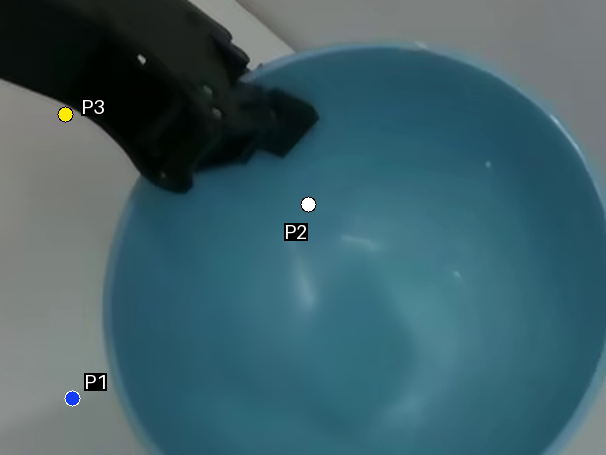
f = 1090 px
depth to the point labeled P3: 21 in.
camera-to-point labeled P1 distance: 16 in.
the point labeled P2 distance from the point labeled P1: 4 in.
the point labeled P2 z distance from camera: 15 in.
